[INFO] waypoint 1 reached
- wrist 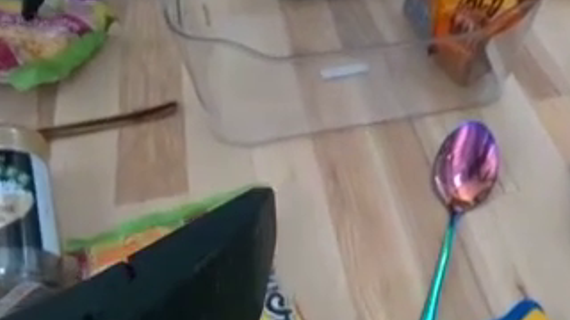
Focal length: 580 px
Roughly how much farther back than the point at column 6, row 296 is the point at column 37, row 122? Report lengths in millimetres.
129mm.

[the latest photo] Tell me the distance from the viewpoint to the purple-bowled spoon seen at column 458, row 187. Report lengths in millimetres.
369mm.

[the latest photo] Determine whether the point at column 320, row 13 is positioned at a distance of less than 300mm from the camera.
No.

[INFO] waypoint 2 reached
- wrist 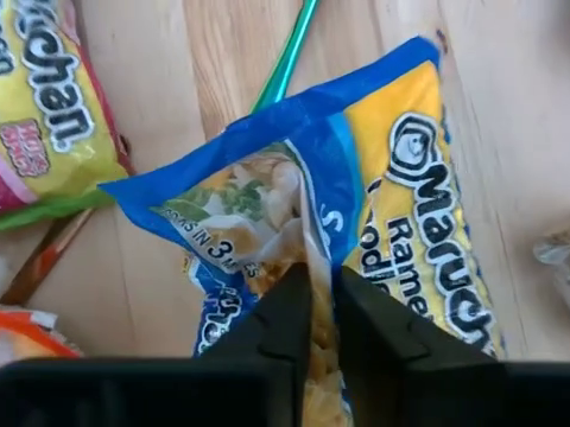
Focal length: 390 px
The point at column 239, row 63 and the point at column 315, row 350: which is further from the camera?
The point at column 239, row 63.

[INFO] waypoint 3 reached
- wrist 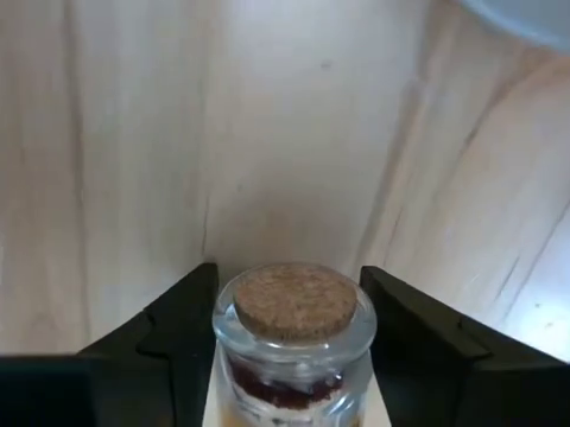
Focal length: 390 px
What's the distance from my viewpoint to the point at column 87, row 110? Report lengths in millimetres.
75mm.

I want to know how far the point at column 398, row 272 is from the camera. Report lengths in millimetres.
116mm.

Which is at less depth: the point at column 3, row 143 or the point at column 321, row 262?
The point at column 3, row 143.

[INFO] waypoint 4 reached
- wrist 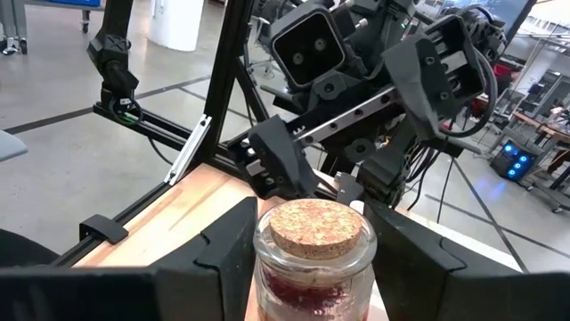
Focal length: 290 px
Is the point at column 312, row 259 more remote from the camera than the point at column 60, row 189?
No.

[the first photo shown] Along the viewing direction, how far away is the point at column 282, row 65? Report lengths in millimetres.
364mm.

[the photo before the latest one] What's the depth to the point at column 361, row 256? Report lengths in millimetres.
110mm.

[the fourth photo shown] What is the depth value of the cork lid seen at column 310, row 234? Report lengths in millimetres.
79mm.

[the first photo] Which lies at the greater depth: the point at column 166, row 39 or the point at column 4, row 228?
The point at column 166, row 39.

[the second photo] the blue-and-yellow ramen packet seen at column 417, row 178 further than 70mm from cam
Yes.

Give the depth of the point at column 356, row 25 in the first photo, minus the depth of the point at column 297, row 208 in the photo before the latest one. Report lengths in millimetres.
405mm.

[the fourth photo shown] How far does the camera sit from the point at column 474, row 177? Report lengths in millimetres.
3999mm.

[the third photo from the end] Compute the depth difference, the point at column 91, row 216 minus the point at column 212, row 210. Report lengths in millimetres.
59mm.

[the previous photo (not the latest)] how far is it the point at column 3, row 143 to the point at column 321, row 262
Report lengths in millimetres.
79mm.

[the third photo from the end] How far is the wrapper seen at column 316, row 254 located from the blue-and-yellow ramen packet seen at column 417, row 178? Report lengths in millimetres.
39mm.

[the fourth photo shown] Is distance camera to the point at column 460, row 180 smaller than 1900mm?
No.

